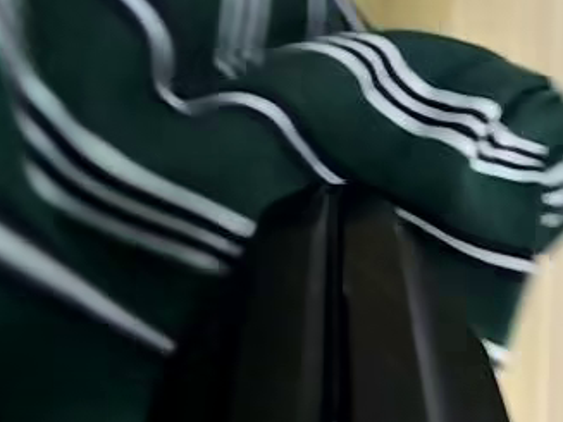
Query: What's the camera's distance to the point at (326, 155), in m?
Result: 0.112 meters
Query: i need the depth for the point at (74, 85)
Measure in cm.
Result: 9.8 centimeters
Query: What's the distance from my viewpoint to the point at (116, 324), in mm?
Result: 93 millimeters
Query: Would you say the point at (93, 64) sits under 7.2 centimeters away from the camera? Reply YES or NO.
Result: NO
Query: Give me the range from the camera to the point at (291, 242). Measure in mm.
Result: 72 millimeters
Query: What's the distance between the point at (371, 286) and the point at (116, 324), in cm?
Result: 4.9 centimeters
